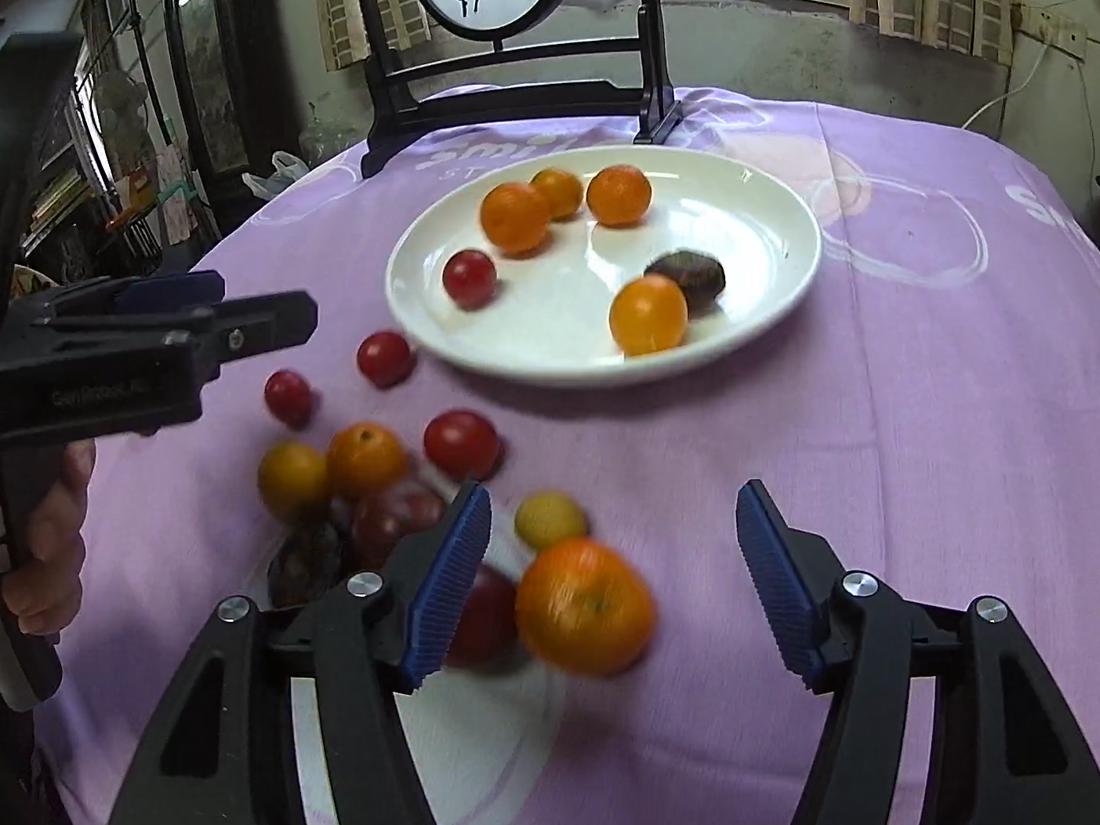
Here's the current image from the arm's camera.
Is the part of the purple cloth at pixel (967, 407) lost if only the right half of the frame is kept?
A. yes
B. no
B
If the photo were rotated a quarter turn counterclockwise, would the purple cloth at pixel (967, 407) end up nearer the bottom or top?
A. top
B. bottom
A
